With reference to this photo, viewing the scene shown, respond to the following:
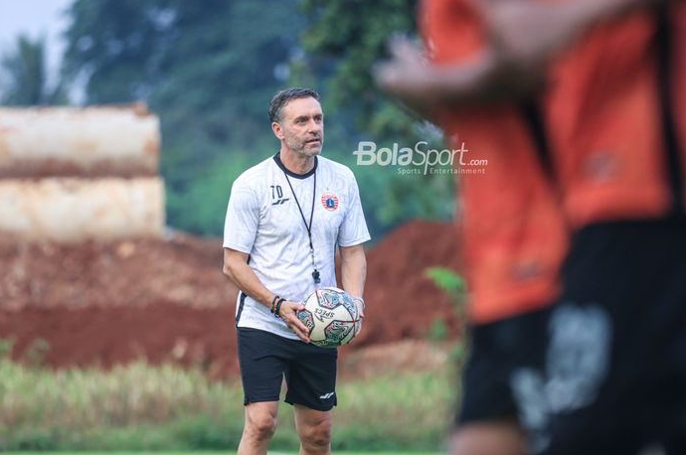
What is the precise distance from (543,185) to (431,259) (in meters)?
33.4

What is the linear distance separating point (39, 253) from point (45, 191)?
44.1 inches

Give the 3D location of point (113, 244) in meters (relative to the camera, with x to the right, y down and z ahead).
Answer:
(-3.53, 0.27, 44.94)

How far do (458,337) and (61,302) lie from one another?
8.63 meters

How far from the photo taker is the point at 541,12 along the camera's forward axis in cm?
628

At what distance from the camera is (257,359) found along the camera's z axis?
1584cm

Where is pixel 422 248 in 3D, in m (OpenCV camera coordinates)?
(1.10, 0.30, 40.56)

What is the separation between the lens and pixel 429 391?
100 feet

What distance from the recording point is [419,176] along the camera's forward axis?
44.3 m

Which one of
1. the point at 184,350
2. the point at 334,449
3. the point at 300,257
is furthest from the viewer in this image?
the point at 184,350

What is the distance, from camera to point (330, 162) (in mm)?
16844

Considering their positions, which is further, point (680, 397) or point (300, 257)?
point (300, 257)

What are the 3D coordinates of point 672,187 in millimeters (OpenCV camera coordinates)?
(702, -86, 6211)

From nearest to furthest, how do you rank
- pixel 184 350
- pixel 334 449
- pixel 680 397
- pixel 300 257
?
pixel 680 397, pixel 300 257, pixel 334 449, pixel 184 350

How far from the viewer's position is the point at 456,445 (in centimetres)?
680

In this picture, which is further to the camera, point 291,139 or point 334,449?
point 334,449

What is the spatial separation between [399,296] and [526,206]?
31590 millimetres

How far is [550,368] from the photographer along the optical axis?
20.7ft

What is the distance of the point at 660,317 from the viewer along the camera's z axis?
6.13 metres

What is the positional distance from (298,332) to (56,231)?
2920 centimetres

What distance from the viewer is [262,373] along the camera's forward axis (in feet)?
51.6

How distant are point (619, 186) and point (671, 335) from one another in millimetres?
352

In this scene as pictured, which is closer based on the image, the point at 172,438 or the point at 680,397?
the point at 680,397
